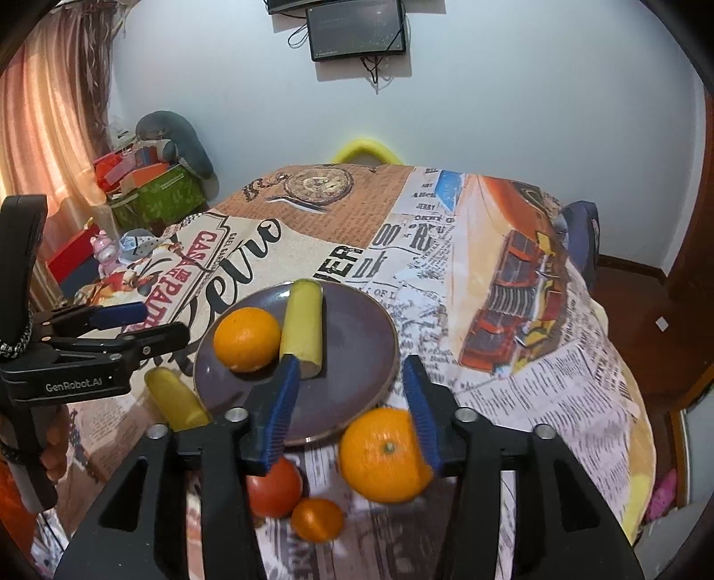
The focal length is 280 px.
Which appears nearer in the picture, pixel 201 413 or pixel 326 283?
pixel 201 413

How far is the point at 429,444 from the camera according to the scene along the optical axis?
7.0cm

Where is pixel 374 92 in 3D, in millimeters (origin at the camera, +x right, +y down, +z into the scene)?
(111, -872, 944)

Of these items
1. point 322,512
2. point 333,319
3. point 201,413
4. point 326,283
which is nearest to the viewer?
point 322,512

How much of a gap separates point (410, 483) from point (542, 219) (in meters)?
0.443

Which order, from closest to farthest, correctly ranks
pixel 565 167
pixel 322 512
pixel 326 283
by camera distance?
1. pixel 322 512
2. pixel 326 283
3. pixel 565 167

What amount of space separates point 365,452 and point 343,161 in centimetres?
124.9

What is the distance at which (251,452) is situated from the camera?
0.208ft

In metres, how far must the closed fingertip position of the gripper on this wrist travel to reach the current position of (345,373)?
0.107

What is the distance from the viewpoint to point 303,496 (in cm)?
15.9

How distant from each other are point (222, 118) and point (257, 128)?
0.757 ft

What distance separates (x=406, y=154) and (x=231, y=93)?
94.1 centimetres

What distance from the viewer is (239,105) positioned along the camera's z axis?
3.524 ft

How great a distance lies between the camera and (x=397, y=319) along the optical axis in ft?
0.916

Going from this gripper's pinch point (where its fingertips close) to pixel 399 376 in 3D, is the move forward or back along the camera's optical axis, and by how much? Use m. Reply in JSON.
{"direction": "forward", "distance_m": 0.099}

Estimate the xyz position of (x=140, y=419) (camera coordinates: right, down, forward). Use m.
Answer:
(-0.215, 0.127, 0.203)

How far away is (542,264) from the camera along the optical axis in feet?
1.016

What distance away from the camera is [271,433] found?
7.2 centimetres

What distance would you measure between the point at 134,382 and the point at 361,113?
1.238 m

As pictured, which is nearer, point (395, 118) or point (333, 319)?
point (333, 319)

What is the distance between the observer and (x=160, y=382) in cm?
20.8

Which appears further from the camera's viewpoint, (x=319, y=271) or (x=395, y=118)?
(x=395, y=118)

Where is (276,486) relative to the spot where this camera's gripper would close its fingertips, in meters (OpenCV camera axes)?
(-0.046, 0.082, 0.010)

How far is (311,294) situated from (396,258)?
0.133 meters

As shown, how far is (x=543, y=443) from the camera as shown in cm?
5.5

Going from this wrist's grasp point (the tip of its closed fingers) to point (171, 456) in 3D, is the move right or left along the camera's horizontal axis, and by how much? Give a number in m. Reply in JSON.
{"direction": "left", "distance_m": 0.050}

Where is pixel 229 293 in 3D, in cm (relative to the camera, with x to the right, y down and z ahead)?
(-15.1, -0.3, 32.7)
